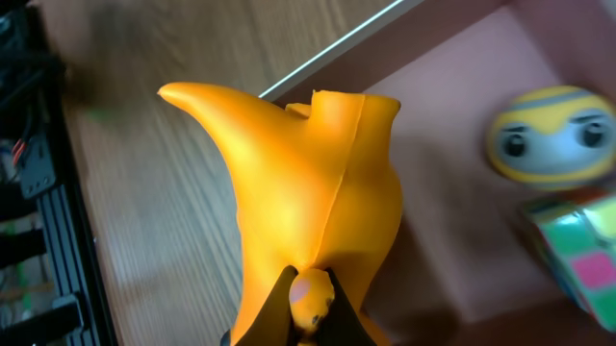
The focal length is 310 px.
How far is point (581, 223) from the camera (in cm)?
14.9
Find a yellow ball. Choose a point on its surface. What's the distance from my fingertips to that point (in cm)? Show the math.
Where the fingertips would meet: pixel (304, 286), depth ≈ 9.5 cm
Yellow ball: pixel (551, 143), depth ≈ 15.4 cm
Forward = object depth - fingertip depth = 15.4 - 9.5 = 5.9 cm
Right of the fingertips ≈ 12.2 cm
Down from the fingertips ≈ -4.9 cm
Distance = sqrt(forward^2 + right^2 + down^2) = sqrt(5.9^2 + 12.2^2 + (-4.9)^2) = 14.4 cm
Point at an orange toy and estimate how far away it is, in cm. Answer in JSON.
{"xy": [304, 152], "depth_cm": 9.3}
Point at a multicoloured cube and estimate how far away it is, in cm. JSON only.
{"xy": [572, 217], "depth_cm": 15.1}
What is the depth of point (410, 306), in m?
0.234
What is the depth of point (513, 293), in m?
0.208
